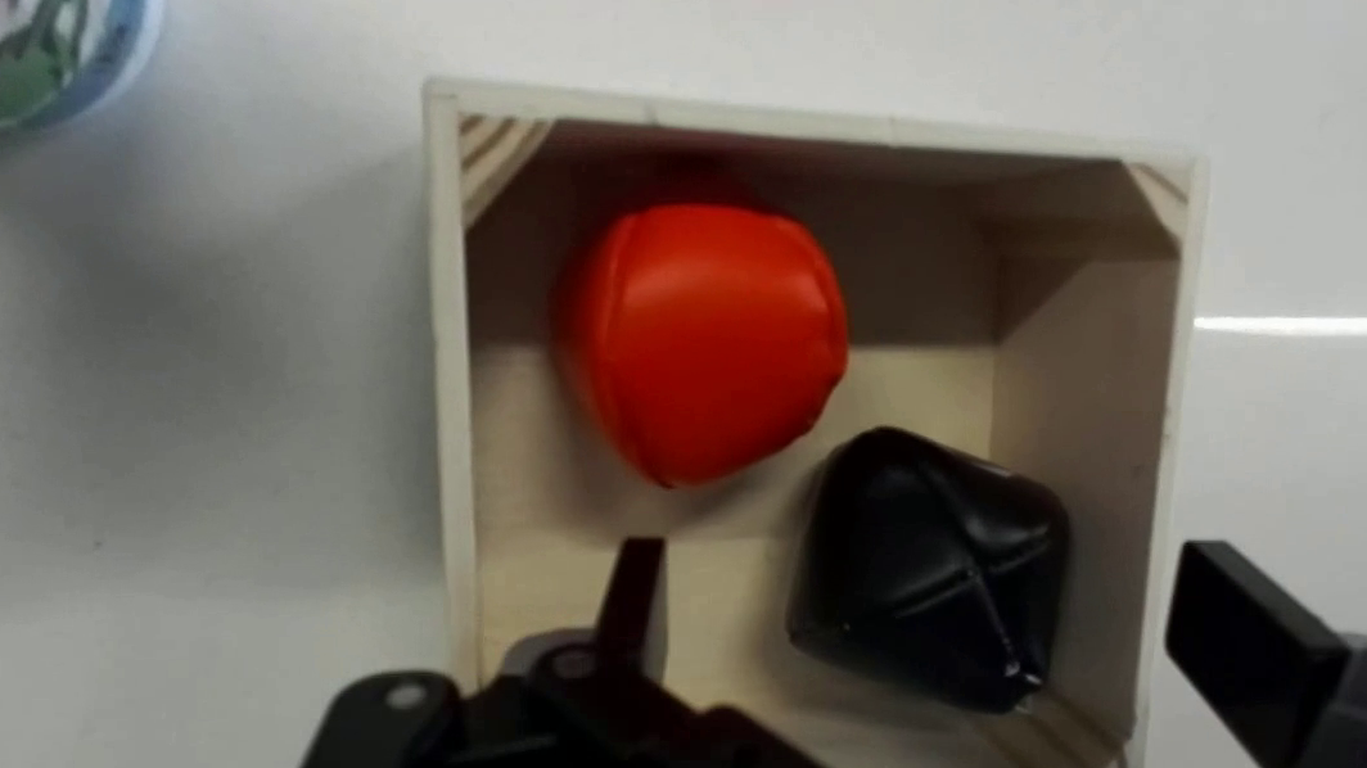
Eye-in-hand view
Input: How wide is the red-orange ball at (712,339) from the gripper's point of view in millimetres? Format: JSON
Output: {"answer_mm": 50}
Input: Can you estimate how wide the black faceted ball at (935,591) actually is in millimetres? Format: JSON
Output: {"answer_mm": 53}
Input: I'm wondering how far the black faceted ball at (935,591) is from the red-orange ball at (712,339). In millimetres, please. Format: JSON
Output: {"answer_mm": 65}
